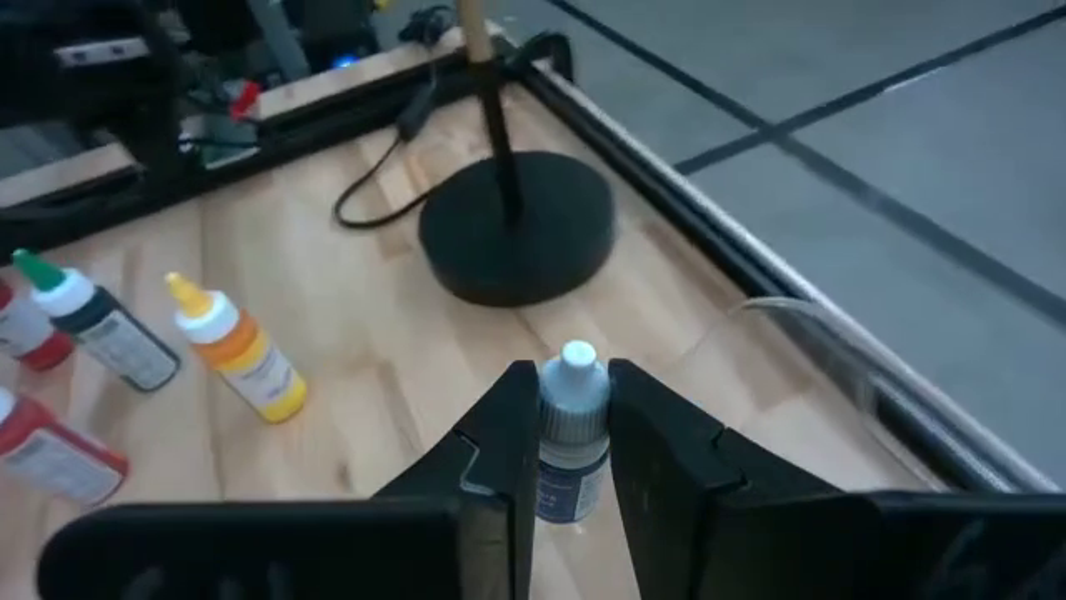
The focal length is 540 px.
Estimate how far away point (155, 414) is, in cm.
36.4
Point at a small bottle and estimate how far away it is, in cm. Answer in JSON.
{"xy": [575, 382], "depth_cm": 9.8}
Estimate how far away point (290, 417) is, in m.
0.347
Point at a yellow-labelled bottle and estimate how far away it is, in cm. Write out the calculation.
Position in the image: (235, 347)
Edge pixels: (210, 365), (253, 321)
Size in the image = √((253 − 210)² + (365 − 321)²) = 62 px
Real size ≈ 3.2 cm
Depth = focal length × real size / size in the image = 540 × 3.2 / 62 = 27.9 cm
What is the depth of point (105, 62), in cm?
33.8
